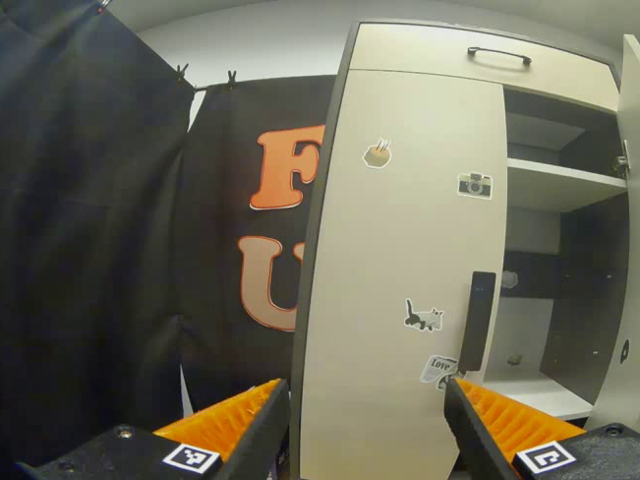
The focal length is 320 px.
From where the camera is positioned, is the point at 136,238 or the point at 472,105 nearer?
the point at 472,105

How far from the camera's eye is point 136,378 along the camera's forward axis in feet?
2.784

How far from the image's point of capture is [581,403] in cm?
34.7

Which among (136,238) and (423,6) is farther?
(423,6)

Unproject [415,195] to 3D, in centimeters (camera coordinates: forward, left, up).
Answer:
(40.4, -12.7, 6.8)

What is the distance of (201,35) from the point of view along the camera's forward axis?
136.1 cm

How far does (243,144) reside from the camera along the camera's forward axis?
1.055 metres

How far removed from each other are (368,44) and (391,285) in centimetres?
46.5

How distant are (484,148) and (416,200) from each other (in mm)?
137

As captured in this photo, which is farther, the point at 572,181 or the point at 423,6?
the point at 423,6

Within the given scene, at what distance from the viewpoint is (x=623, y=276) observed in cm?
33.0

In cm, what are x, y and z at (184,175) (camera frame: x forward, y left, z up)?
(108.9, 51.8, 26.7)

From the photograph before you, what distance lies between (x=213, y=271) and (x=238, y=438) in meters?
0.999

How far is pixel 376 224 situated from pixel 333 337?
0.603 feet

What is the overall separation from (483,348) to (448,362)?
0.059 metres

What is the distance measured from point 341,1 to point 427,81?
1.519 m

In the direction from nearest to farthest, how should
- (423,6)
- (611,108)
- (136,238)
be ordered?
(611,108), (136,238), (423,6)

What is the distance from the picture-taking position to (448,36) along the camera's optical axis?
0.422 m

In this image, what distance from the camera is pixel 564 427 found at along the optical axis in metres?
0.067

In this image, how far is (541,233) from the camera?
2.010 ft

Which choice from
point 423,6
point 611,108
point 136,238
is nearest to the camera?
point 611,108

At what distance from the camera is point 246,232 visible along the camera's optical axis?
1012 mm

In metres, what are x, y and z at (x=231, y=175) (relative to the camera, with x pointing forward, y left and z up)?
(1.049, 0.314, 0.250)
